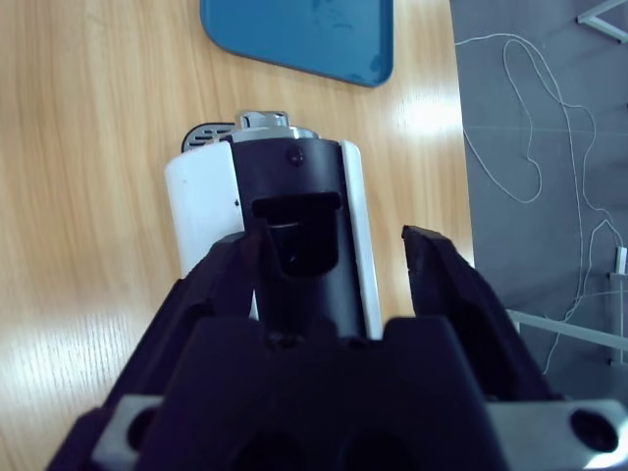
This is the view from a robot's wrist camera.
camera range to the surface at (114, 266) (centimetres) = 28
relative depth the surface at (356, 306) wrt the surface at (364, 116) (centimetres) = -24
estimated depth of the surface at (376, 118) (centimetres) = 39
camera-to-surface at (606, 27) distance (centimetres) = 195
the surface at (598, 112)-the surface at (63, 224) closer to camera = surface at (63, 224)
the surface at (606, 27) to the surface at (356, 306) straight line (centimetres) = 318
